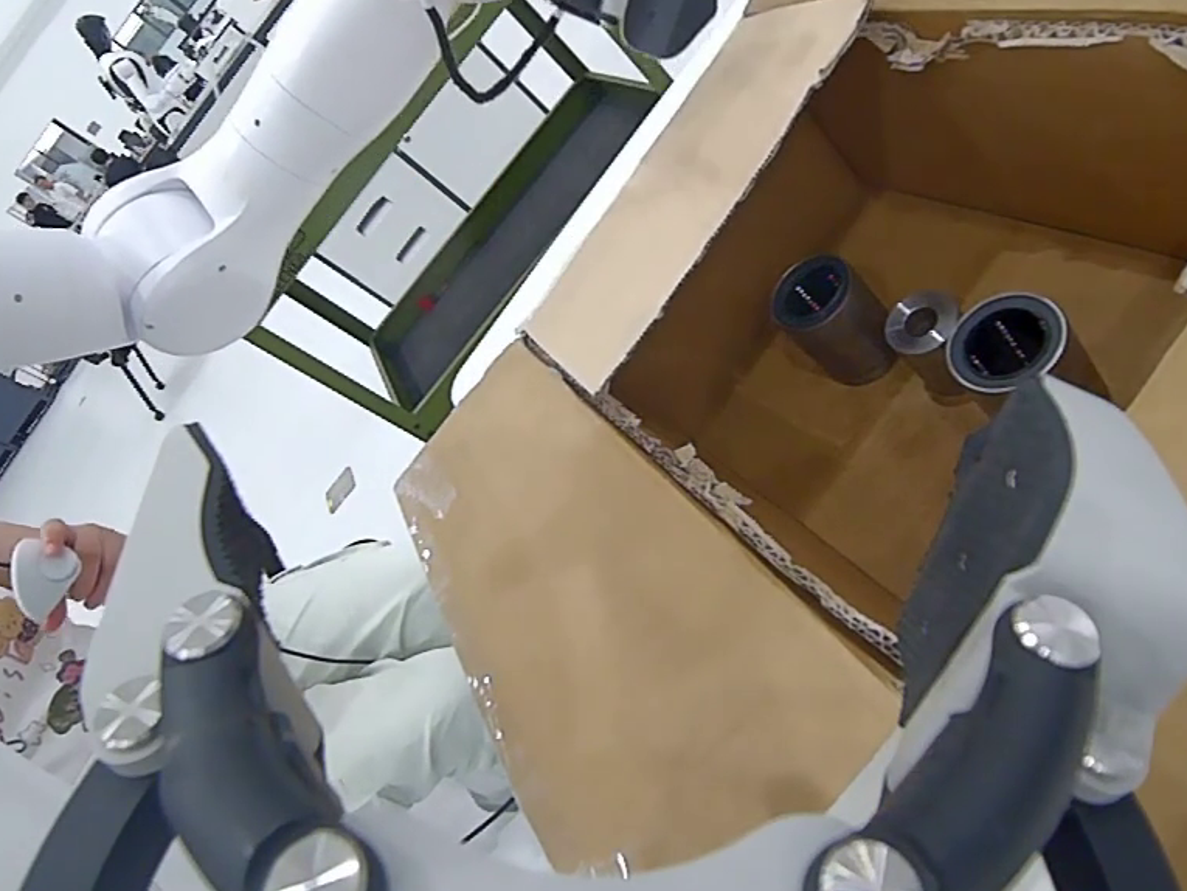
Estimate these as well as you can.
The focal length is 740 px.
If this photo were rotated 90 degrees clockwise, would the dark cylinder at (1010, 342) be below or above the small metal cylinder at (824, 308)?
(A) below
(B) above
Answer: (A) below
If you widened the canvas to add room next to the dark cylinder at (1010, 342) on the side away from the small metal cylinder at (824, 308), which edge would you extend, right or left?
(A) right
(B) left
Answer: (A) right
